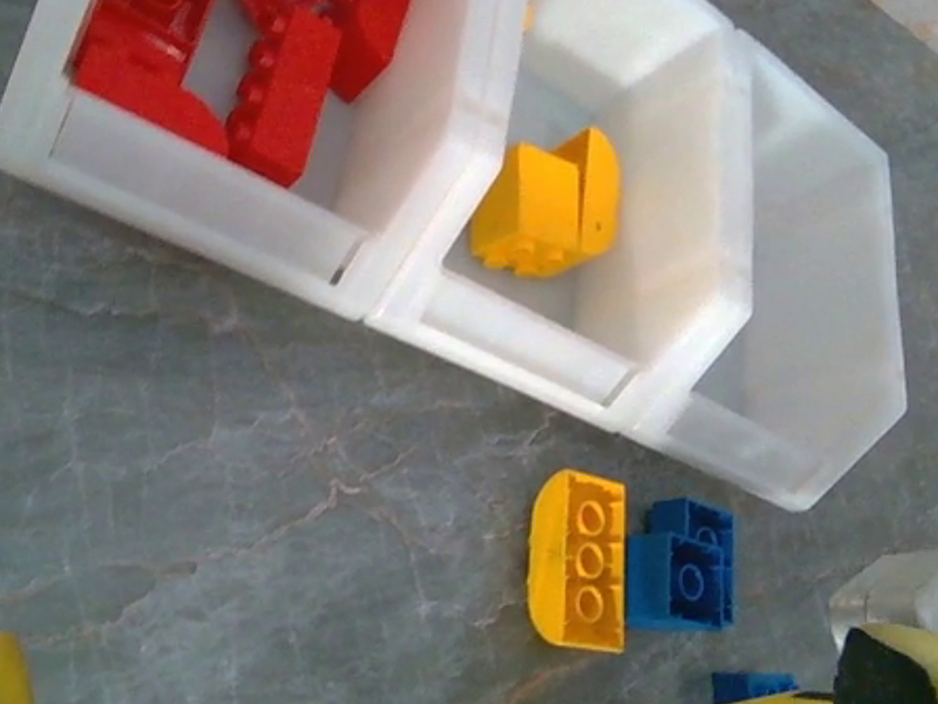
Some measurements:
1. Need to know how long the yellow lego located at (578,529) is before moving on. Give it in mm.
Around 64 millimeters.
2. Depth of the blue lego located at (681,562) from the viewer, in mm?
Around 322 millimeters.
